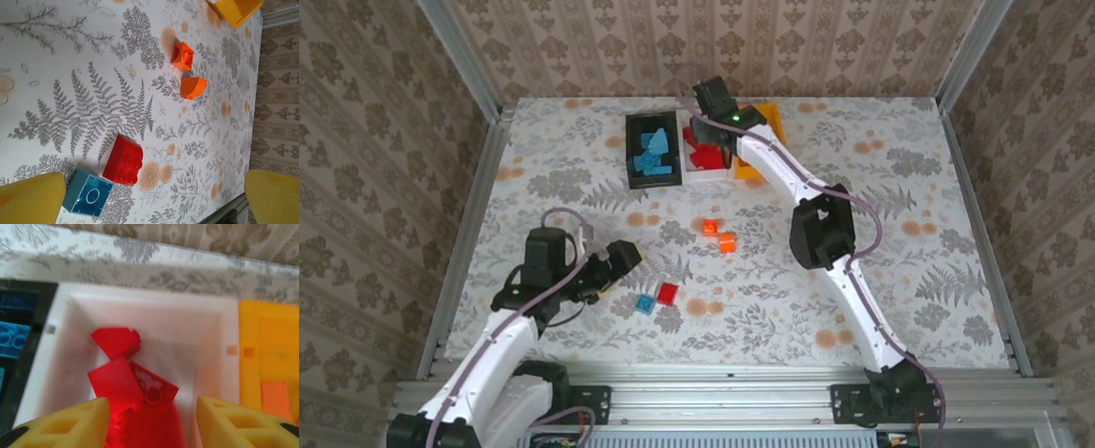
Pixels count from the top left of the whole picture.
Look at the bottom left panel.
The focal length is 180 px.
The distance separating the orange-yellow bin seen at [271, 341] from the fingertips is 122 mm.
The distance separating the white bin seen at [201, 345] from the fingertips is 85 mm.
